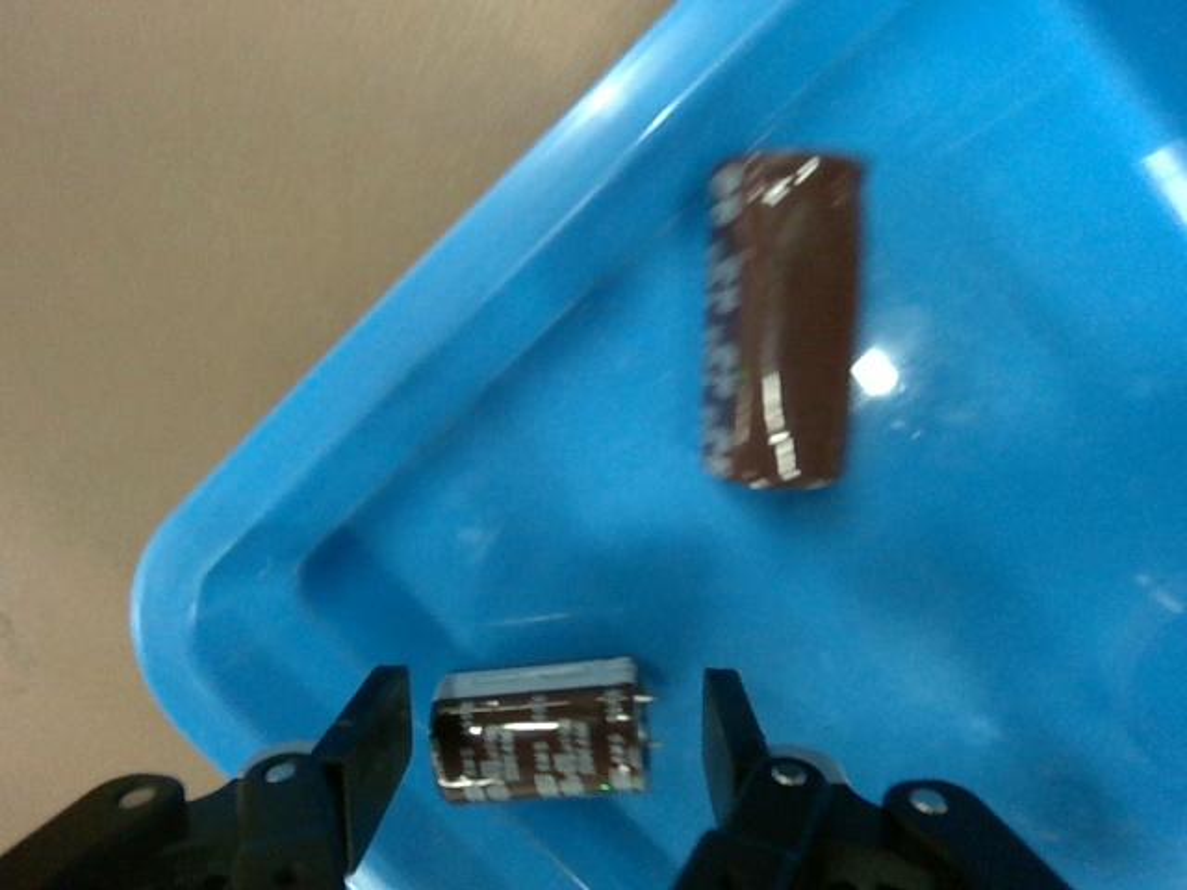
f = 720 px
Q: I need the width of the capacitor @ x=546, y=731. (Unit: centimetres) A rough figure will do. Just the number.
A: 3
